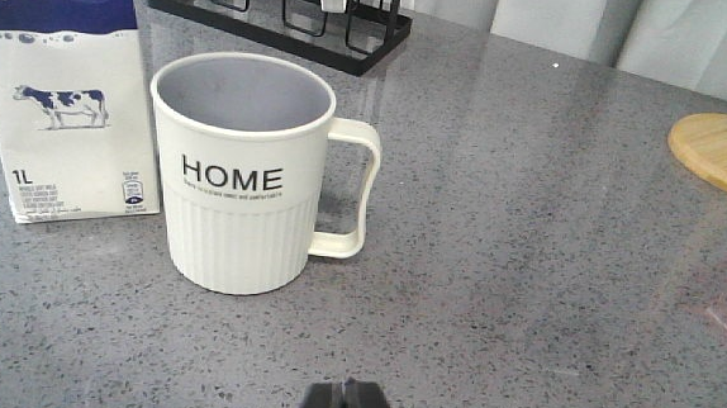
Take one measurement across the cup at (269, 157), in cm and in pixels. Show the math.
Physical size ≈ 11.6 cm
Endpoints: (258, 55), (284, 284)
Size in pixels = √((284 - 258)² + (284 - 55)²) = 230 px
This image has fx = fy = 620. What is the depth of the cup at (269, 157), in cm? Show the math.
Distance = focal length · physical size / size in pixels = 620 · 11.6 / 230 = 31.3 cm
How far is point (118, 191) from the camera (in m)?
0.34
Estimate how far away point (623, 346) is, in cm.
33.3
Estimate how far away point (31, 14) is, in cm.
27.1
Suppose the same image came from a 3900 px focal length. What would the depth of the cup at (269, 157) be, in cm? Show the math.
Distance = focal length · physical size / size in pixels = 3900 · 11.6 / 230 = 196.7 cm
